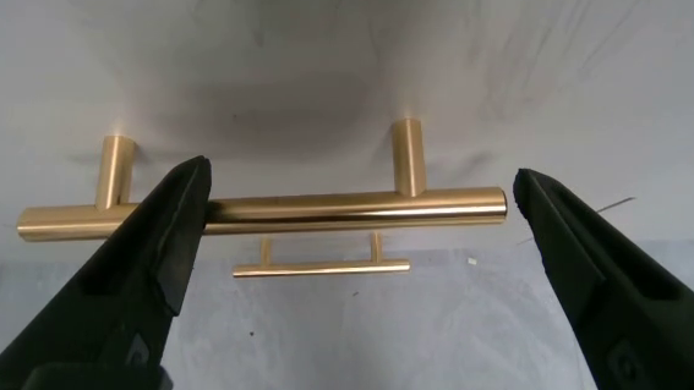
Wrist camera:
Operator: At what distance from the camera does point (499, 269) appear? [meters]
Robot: Approximately 0.540 m
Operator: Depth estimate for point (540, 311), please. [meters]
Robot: Approximately 0.525 m
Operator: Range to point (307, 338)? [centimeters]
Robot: Approximately 52.3 cm
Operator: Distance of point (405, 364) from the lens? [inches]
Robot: Approximately 20.1 in
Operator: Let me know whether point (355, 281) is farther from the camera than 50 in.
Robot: Nope
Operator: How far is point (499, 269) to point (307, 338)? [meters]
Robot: Approximately 0.270 m
